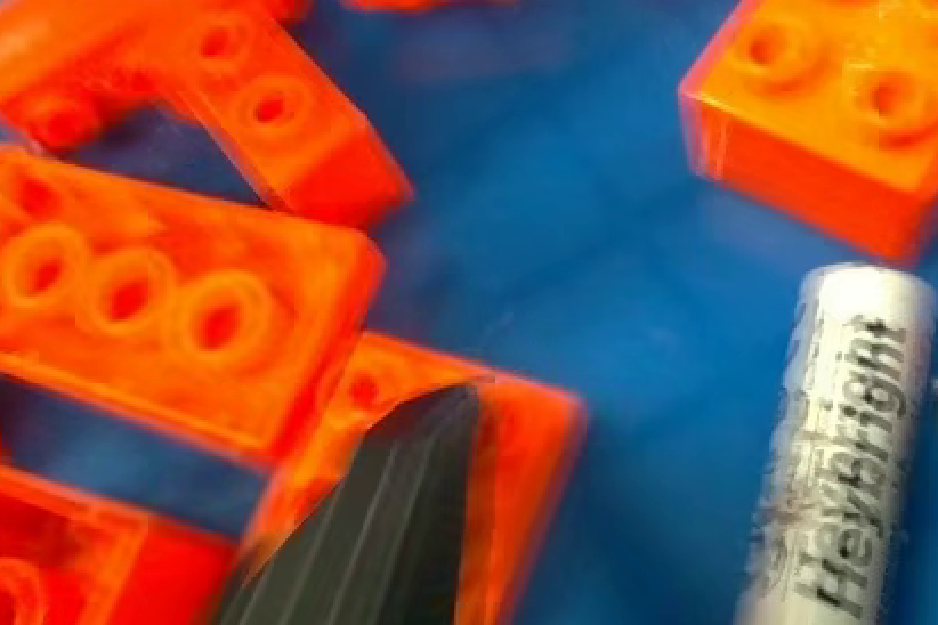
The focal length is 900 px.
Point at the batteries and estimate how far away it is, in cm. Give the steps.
Position in the image: (831, 477)
Edges: (767, 473), (902, 496)
Size in the image = sqrt((902 - 767)^2 + (496 - 473)^2) = 137 px
True size: about 1.5 cm
Depth = focal length * true size / size in the image = 900 * 1.5 / 137 = 9.9 cm
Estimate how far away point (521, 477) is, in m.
0.10
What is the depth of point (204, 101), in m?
0.12
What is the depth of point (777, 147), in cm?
10.9
